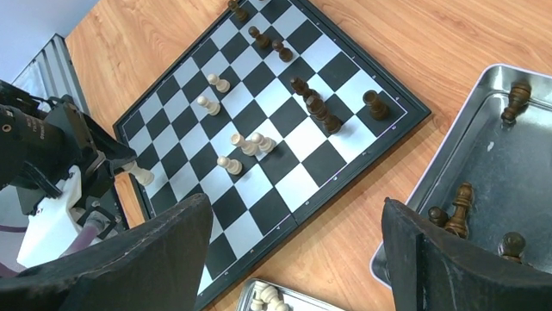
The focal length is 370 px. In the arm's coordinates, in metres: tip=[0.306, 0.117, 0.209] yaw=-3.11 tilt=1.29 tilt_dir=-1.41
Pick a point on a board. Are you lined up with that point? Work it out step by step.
Board: pixel (266, 199)
Spot straight below the gripper: (397, 261)
Error right in the image ≈ -0.122 m
Error up in the image ≈ 0.065 m
Image right, in the arm's axes = (cos(yaw), sin(yaw)) = (cos(-3.11), sin(-3.11)) = (-1.000, -0.032)
Image up, in the arm's axes = (-sin(yaw), cos(yaw)) = (0.032, -1.000)
Move = error right × image right + error up × image up = -0.122 × (-1.000, -0.032) + 0.065 × (0.032, -1.000) = (0.124, -0.061) m
New position = tip + move = (0.306, 0.117) + (0.124, -0.061) = (0.430, 0.056) m
Distance to move = √(0.124² + (-0.061)²) = 0.138 m
Lined up (within 0.02 m)? 0.138 ≥ 0.02, so no
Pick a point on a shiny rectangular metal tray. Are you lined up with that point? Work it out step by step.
Shiny rectangular metal tray: pixel (530, 163)
Spot straight below the gripper: (397, 261)
Error right in the image ≈ 0.112 m
Error up in the image ≈ 0.069 m
Image right, in the arm's axes = (cos(yaw), sin(yaw)) = (cos(-3.11), sin(-3.11)) = (-1.000, -0.032)
Image up, in the arm's axes = (-sin(yaw), cos(yaw)) = (0.032, -1.000)
Move = error right × image right + error up × image up = 0.112 × (-1.000, -0.032) + 0.069 × (0.032, -1.000) = (-0.110, -0.073) m
New position = tip + move = (0.306, 0.117) + (-0.110, -0.073) = (0.196, 0.044) m
Distance to move = √((-0.110)² + (-0.073)²) = 0.132 m
Lined up (within 0.02 m)? 0.132 ≥ 0.02, so no
